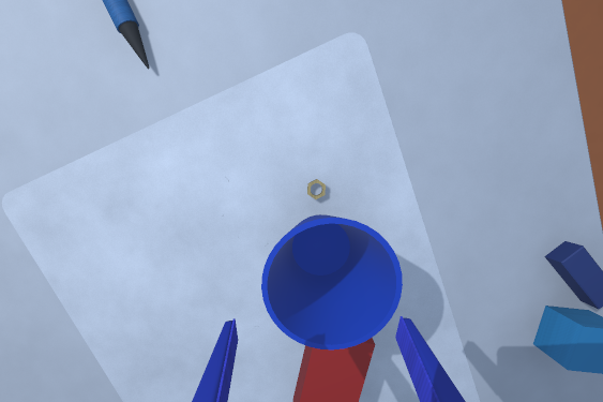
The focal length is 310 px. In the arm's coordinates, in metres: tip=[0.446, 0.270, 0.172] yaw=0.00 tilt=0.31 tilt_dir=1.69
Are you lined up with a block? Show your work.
Block: at (330, 391)
Where the gripper would land: (308, 247)
Offset right in the image ≈ 0.016 m
Offset up in the image ≈ -0.102 m
Image right, in the arm's axes = (cos(yaw), sin(yaw)) = (cos(0.00), sin(0.00)) = (1.000, 0.000)
Image up, in the arm's axes = (-sin(yaw), cos(yaw)) = (0.000, 1.000)
Move = offset right × image right + offset up × image up = 0.016 × (1.000, 0.000) + (-0.102) × (0.000, 1.000) = (0.016, -0.102) m
New position = tip + move = (0.446, 0.270) + (0.016, -0.102) = (0.462, 0.168) m
Distance to move = √(0.016² + (-0.102)²) = 0.103 m
Lined up (within 0.02 m)? 0.103 ≥ 0.02, so no
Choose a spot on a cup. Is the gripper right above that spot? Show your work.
Cup: at (331, 283)
Where the gripper would land: (308, 247)
Offset right in the image ≈ 0.017 m
Offset up in the image ≈ -0.024 m
Image right, in the arm's axes = (cos(yaw), sin(yaw)) = (cos(0.00), sin(0.00)) = (1.000, 0.000)
Image up, in the arm's axes = (-sin(yaw), cos(yaw)) = (0.000, 1.000)
Move = offset right × image right + offset up × image up = 0.017 × (1.000, 0.000) + (-0.024) × (0.000, 1.000) = (0.017, -0.024) m
New position = tip + move = (0.446, 0.270) + (0.017, -0.024) = (0.463, 0.246) m
Distance to move = √(0.017² + (-0.024)²) = 0.029 m
Lined up (within 0.02 m)? 0.029 ≥ 0.02, so no
